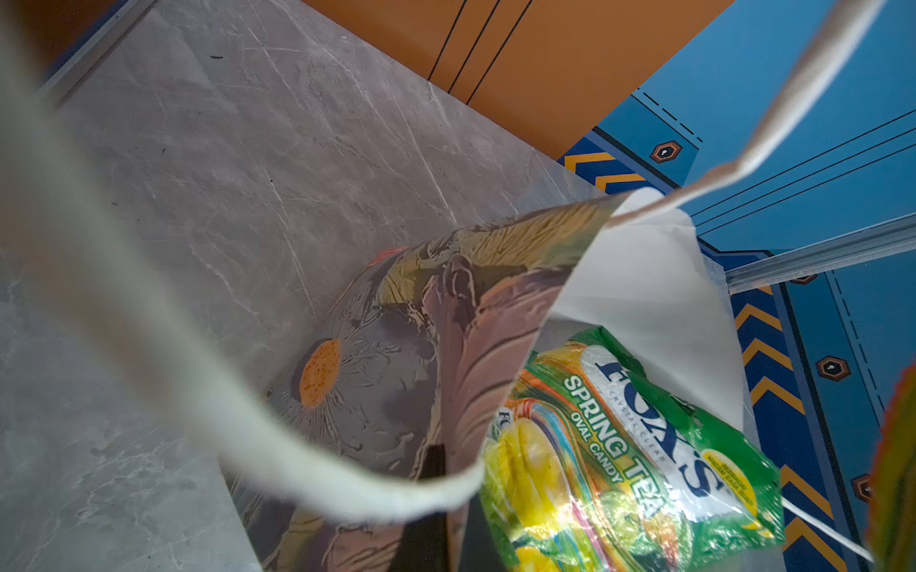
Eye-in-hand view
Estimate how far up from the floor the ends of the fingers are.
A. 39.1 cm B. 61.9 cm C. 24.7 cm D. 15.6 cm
C.
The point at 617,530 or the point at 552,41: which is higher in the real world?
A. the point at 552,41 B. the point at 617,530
B.
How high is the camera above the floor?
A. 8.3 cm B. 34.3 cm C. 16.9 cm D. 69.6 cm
B.
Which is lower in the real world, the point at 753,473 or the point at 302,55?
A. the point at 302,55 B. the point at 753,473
A.
